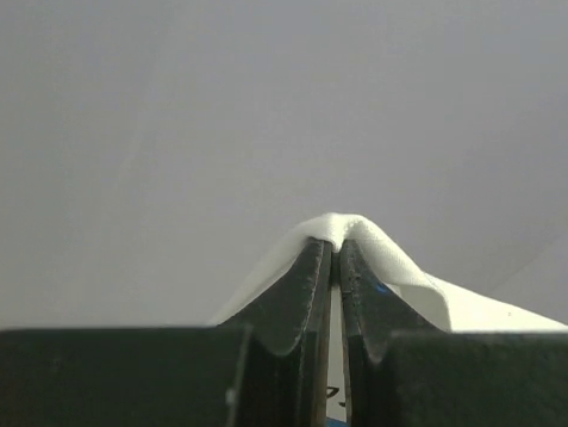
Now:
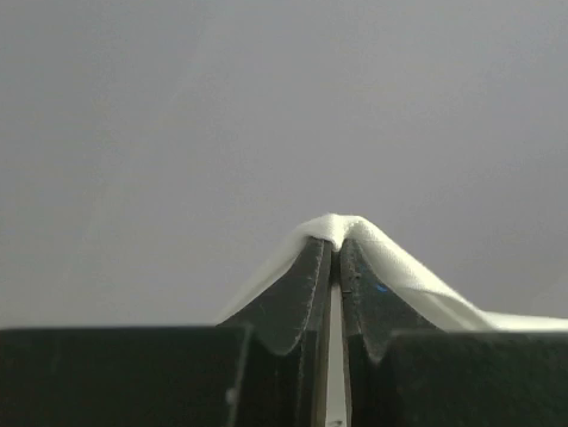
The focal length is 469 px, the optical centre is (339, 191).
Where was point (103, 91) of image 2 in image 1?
[108, 76]
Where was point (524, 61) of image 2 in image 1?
[475, 22]
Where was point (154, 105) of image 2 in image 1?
[150, 85]
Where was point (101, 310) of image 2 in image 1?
[133, 263]
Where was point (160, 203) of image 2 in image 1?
[167, 168]
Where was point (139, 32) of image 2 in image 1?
[129, 27]
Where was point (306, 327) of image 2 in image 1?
on the gripper
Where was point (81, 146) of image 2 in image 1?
[98, 122]
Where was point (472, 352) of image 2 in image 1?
on the gripper
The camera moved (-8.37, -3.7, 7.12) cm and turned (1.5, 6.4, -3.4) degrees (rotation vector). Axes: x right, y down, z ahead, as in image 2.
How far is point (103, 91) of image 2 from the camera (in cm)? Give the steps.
Match in image 1: (108, 76)
Lens distortion: small
With the camera's turn undone = (108, 76) rotated by (-1.5, -6.4, 3.4) degrees = (48, 66)
Disparity in x = 48 - 103 = -55 px
Pixels from centre = 48 - 339 = -291 px
Depth = (focal length * move right - pixels from centre * move ahead) / disparity = (469 * (-8.37) - (-291) * 7.12) / (-55) = (-3925.53 - (-2071.92)) / (-55) = -1853.61 / (-55) = 33.7 cm
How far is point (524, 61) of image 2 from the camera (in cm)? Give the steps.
Match in image 1: (475, 22)
Lens distortion: small
With the camera's turn undone = (475, 22) rotated by (-1.5, -6.4, 3.4) degrees = (428, 47)
Disparity in x = 428 - 524 = -96 px
Pixels from centre = 428 - 339 = 89 px
Depth = (focal length * move right - pixels from centre * move ahead) / disparity = (469 * (-8.37) - 89 * 7.12) / (-96) = (-3925.53 - 633.68) / (-96) = -4559.21 / (-96) = 47.5 cm
